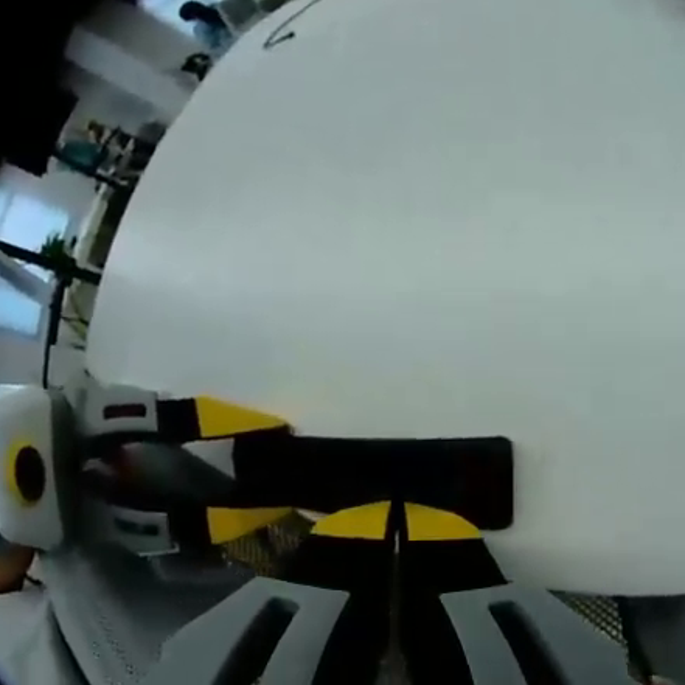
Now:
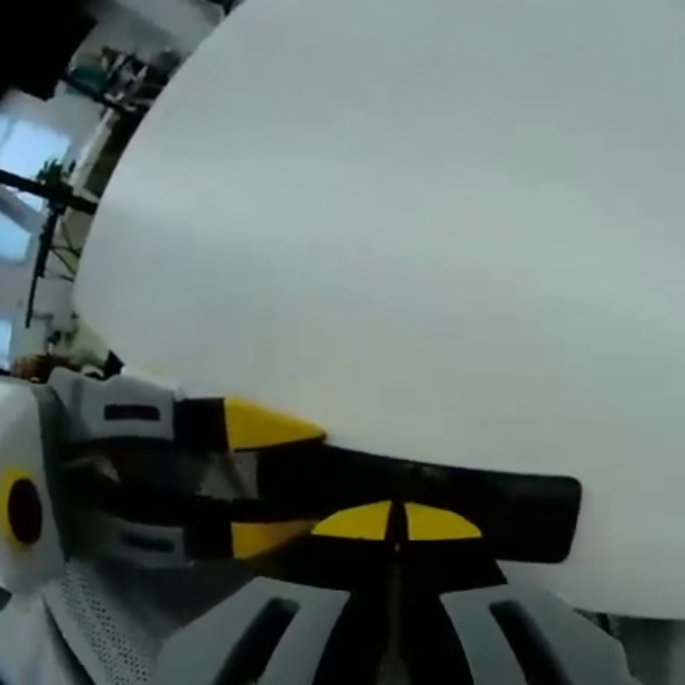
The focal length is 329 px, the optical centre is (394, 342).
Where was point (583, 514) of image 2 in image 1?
[521, 476]
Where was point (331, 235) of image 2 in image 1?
[281, 264]
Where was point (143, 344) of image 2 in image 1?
[145, 383]
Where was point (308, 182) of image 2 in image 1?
[263, 225]
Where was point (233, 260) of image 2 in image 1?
[211, 298]
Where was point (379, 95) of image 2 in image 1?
[315, 142]
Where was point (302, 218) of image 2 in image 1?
[259, 255]
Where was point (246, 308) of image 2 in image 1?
[222, 336]
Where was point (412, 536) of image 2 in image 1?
on the gripper
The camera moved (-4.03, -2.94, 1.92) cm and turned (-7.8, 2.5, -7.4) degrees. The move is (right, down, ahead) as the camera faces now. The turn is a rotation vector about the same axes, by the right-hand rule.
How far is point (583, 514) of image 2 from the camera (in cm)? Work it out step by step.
Same point in image 1: (521, 476)
Lens distortion: too large to triangulate
Depth ≈ 10.9 cm
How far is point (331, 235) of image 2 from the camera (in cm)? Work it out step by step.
Same point in image 1: (281, 264)
Lens distortion: too large to triangulate
Depth ≈ 17.4 cm
